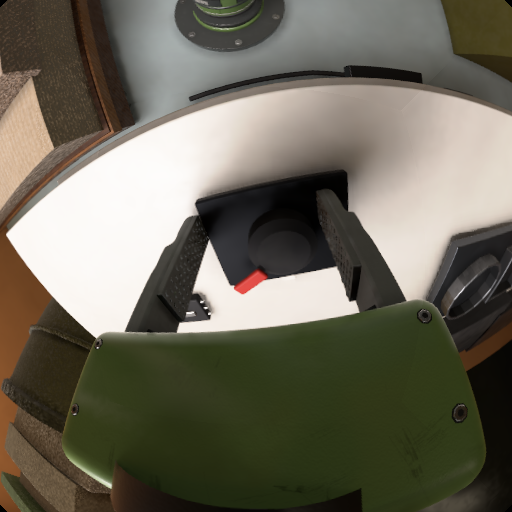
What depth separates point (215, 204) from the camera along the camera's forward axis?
0.132m

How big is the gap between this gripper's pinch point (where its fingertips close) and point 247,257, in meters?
0.036

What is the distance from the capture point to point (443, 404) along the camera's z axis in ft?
0.074

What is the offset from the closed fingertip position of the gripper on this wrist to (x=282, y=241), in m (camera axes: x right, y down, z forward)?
(0.014, 0.021, -0.014)

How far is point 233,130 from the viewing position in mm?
113

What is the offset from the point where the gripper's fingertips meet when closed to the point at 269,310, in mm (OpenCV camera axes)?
(12, 87, 79)

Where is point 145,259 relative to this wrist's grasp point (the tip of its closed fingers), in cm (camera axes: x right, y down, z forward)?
(-10.1, 3.2, 3.2)

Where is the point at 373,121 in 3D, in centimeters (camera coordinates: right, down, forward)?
(7.6, -8.7, 10.5)

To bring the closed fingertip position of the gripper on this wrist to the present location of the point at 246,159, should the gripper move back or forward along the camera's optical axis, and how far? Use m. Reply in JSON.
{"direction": "back", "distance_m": 0.018}

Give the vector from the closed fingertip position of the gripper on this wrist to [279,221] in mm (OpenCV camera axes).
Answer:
(12, 9, -19)

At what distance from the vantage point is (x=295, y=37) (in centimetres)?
52.0

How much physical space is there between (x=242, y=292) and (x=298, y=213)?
0.066 metres

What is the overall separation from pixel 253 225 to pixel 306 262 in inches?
1.68

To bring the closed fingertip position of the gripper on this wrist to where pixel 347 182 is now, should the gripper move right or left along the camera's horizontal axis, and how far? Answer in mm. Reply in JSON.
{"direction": "right", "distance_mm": 56}

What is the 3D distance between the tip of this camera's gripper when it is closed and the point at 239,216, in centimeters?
1.4

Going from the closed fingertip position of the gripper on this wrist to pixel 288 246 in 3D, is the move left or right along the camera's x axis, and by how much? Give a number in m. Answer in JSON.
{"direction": "right", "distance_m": 0.018}

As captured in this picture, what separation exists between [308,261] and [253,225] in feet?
0.144

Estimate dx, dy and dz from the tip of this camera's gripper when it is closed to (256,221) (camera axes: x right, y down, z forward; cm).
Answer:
(-0.2, 0.7, -0.6)

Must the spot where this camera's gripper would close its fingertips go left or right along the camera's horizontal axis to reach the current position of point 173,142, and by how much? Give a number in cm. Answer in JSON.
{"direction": "left", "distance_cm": 5.4}

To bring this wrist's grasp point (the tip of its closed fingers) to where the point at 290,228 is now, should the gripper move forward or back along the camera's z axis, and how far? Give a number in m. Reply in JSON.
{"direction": "back", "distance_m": 0.019}
